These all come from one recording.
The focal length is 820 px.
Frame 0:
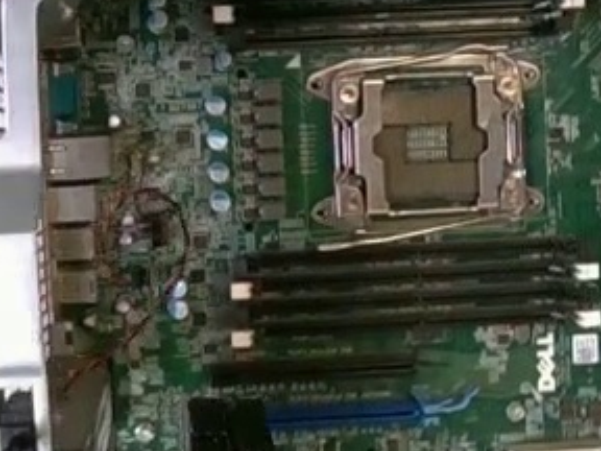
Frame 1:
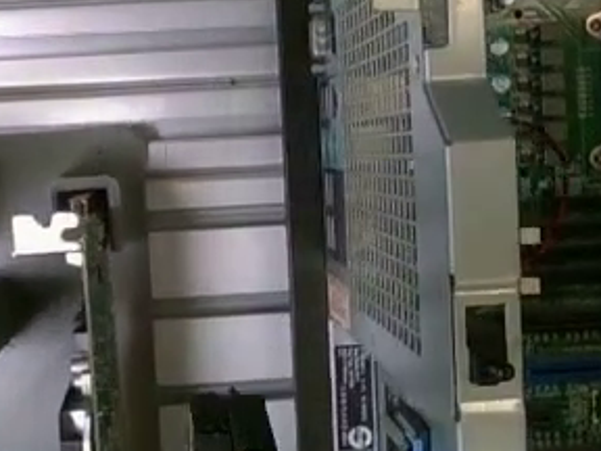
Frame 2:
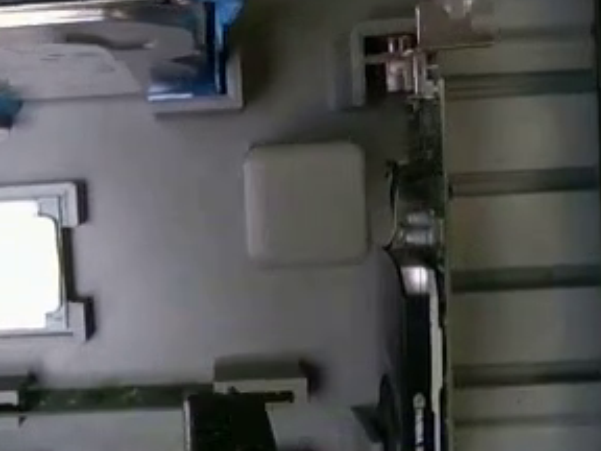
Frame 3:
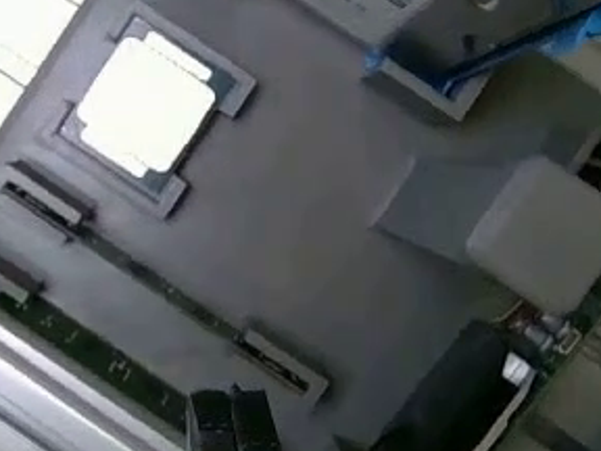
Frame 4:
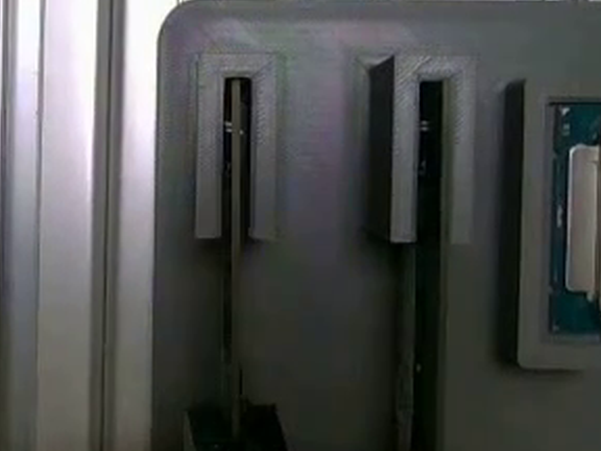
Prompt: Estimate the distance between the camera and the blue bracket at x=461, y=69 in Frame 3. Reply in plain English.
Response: The blue bracket at x=461, y=69 in Frame 3 sits 28.1 cm from the camera.

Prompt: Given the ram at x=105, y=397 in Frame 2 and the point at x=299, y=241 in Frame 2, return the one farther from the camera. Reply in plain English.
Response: Given the ram at x=105, y=397 in Frame 2 and the point at x=299, y=241 in Frame 2, the farther one from the lens is the ram at x=105, y=397 in Frame 2.

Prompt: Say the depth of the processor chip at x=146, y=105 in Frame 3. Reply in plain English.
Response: The depth of the processor chip at x=146, y=105 in Frame 3 is 30.2 cm.

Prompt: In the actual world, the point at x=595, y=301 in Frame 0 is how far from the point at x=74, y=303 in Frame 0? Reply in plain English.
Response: The Euclidean distance from the point at x=595, y=301 in Frame 0 to the point at x=74, y=303 in Frame 0 measures 22.5 cm.

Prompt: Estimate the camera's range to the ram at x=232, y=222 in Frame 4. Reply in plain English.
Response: Relative to the camera, the ram at x=232, y=222 in Frame 4 sits at a depth of 15.4 cm.

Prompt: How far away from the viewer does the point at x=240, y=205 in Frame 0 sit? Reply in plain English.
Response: The point at x=240, y=205 in Frame 0 appears at a camera distance of 35.9 cm.

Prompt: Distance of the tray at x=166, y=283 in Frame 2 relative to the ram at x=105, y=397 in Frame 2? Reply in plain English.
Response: As the crow flies, the ram at x=105, y=397 in Frame 2 to the tray at x=166, y=283 in Frame 2 is 5.1 cm.

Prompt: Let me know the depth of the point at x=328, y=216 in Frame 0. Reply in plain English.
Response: The point at x=328, y=216 in Frame 0 has a depth from the camera of 36.6 cm.

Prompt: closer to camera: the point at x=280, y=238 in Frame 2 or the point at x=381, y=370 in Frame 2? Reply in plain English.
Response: Between the point at x=280, y=238 in Frame 2 and the point at x=381, y=370 in Frame 2, the lens is nearest to the point at x=280, y=238 in Frame 2.

